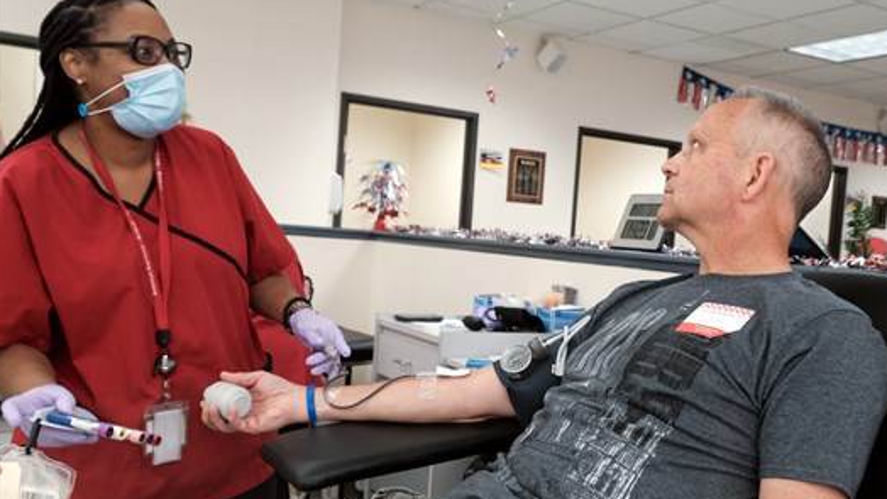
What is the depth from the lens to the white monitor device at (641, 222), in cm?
254.7
